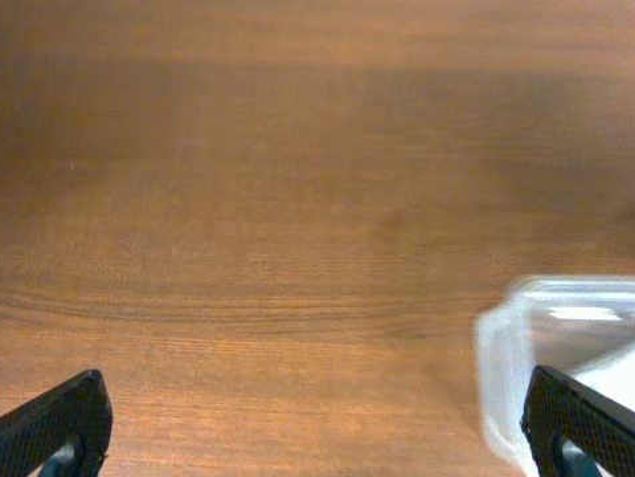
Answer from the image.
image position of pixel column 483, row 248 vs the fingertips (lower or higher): Higher.
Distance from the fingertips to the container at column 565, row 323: 13 inches.
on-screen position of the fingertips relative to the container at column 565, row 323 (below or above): Below.
